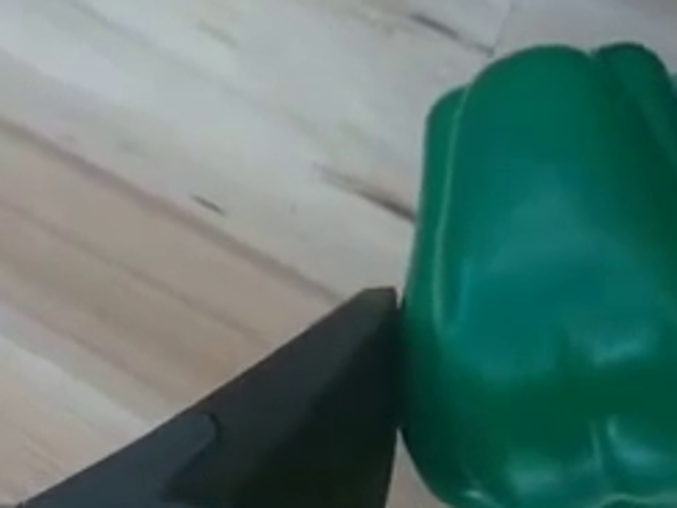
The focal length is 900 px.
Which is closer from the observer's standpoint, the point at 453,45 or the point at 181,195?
the point at 453,45

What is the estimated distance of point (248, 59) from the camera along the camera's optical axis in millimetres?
141

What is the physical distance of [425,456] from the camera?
0.302 feet

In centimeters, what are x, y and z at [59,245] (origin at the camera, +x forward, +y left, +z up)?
(15.9, 4.4, 0.2)

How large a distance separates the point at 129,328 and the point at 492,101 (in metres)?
0.08

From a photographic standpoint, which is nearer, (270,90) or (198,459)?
(198,459)

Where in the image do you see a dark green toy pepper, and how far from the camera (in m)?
(611, 312), 0.081 m

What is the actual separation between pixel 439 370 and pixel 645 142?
0.03 metres

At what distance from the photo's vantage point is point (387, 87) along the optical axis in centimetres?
13.2

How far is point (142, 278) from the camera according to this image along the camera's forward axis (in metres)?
0.15

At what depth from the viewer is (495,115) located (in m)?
0.10

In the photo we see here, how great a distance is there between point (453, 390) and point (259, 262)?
64 millimetres

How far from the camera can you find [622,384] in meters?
0.08

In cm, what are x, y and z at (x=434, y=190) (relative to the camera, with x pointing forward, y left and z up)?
(9.9, -1.1, 0.7)

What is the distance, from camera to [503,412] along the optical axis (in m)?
0.08

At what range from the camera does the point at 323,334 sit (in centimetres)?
9.4

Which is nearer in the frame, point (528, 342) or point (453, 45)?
point (528, 342)

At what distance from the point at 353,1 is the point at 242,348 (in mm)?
56
